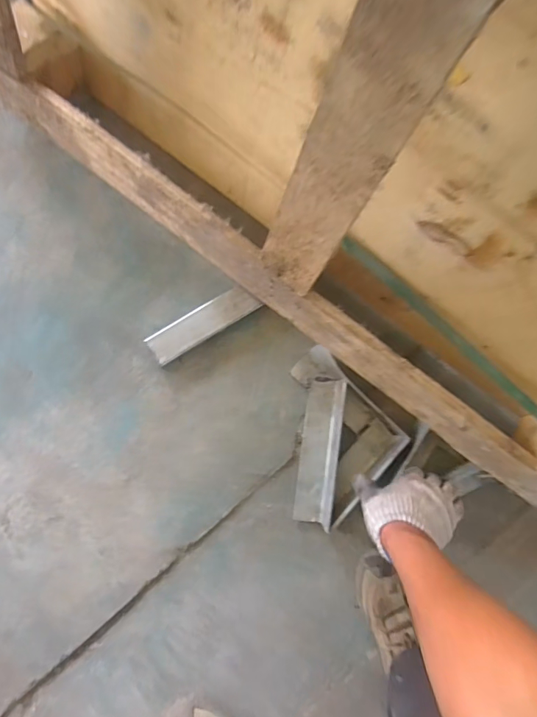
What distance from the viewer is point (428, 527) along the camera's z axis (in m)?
0.546

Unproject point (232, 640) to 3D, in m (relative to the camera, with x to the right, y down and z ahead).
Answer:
(-0.056, 0.443, 0.688)

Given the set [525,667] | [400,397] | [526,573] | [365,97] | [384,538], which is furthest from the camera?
[526,573]

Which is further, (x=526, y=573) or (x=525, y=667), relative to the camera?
(x=526, y=573)

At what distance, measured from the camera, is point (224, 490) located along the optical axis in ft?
2.291

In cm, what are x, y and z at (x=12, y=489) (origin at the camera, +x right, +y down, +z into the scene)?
(-40.0, 20.4, 68.3)

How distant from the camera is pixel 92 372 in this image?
694 millimetres

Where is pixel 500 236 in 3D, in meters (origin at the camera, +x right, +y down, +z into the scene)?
(0.262, -0.138, 0.495)

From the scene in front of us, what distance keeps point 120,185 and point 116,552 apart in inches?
22.20

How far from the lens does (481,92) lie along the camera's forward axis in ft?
1.312

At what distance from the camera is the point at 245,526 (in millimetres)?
701

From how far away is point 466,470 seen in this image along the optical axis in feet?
2.297

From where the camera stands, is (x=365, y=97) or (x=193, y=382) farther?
(x=193, y=382)

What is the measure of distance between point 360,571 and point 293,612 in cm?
12.7

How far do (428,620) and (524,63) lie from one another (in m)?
0.487

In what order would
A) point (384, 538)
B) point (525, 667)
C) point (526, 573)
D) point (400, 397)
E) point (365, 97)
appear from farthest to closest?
point (526, 573), point (400, 397), point (384, 538), point (365, 97), point (525, 667)

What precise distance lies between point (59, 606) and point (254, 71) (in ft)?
2.608

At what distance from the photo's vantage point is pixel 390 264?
62.3 centimetres

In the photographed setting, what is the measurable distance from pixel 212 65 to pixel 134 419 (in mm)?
504

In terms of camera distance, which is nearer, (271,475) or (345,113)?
(345,113)

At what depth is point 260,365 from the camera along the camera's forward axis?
0.706 metres

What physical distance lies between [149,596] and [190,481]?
0.615 ft

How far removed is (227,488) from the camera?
698mm
